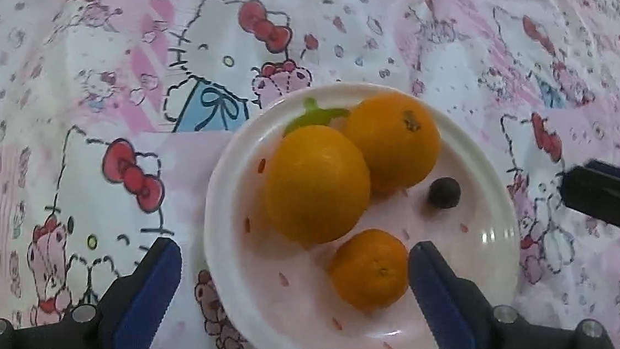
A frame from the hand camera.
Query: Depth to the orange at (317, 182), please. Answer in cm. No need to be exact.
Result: 16 centimeters.
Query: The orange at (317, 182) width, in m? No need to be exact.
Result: 0.05 meters.
